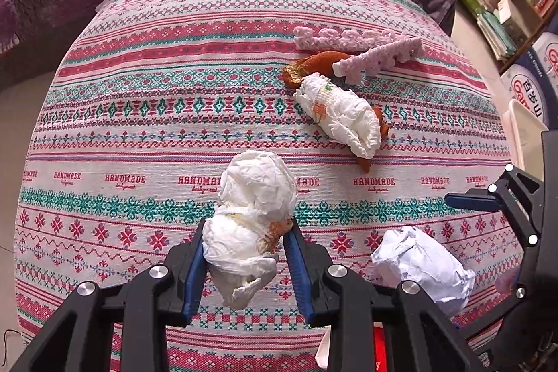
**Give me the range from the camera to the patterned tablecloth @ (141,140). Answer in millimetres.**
205 millimetres

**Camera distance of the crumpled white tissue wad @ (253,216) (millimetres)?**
94 millimetres

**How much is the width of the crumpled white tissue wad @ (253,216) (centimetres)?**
2.9 centimetres

